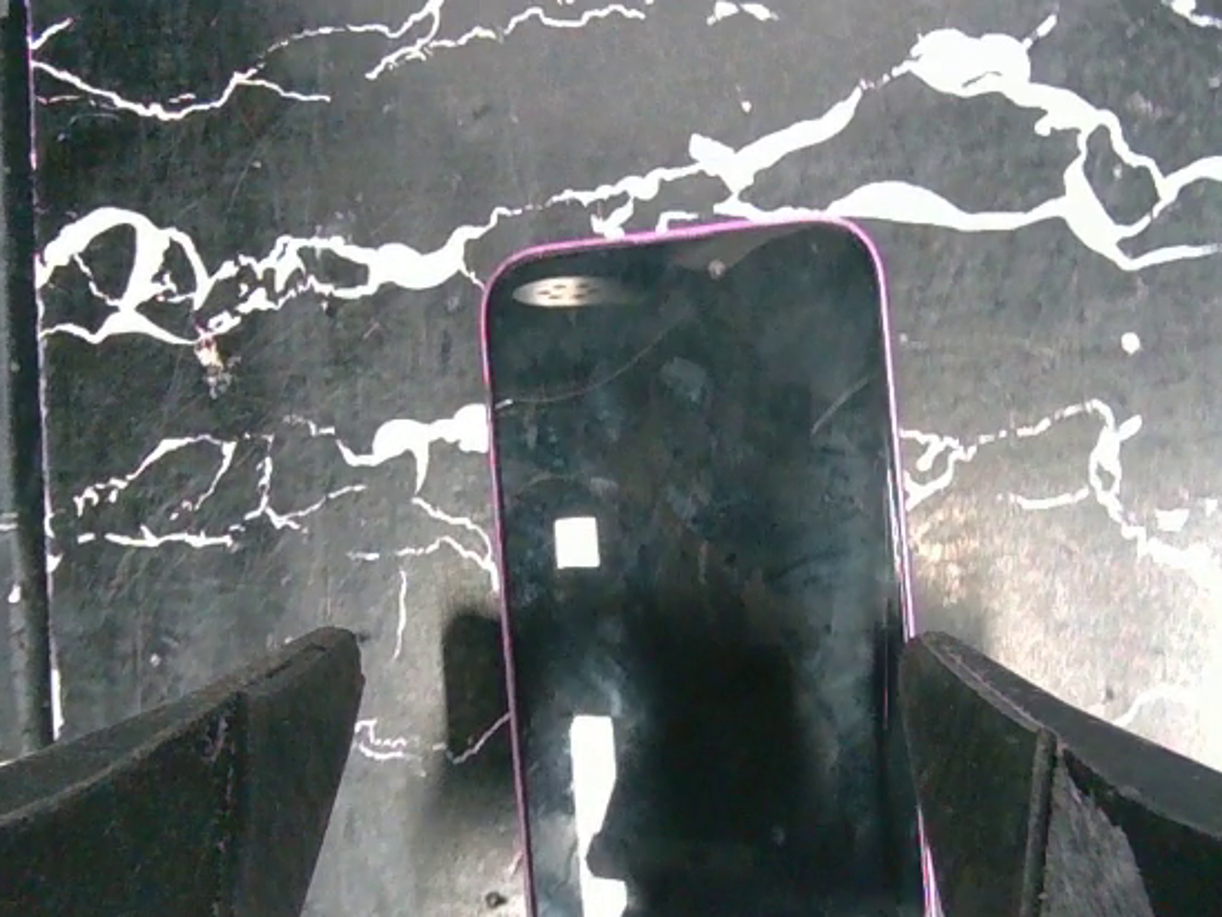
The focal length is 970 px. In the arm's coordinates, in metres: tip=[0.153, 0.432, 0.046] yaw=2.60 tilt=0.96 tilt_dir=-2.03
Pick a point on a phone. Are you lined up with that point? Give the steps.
Phone: at (703, 565)
Going straight down, the gripper lands at: (645, 645)
Gap right in the picture ≈ 0.011 m
Gap up in the picture ≈ 0.015 m
Picture right, in the arm's axes = (cos(yaw), sin(yaw)) = (cos(2.60), sin(2.60)) = (-0.857, 0.516)
Picture up, in the arm's axes = (-sin(yaw), cos(yaw)) = (-0.516, -0.857)
Move = gap right × picture right + gap up × picture up = 0.011 × (-0.857, 0.516) + 0.015 × (-0.516, -0.857) = (-0.017, -0.007) m
Target = tip + move = (0.153, 0.432) + (-0.017, -0.007) = (0.136, 0.425) m
Length of the move = √((-0.017)² + (-0.007)²) = 0.018 m
Lined up (within 0.02 m)? 0.018 < 0.02, so yes
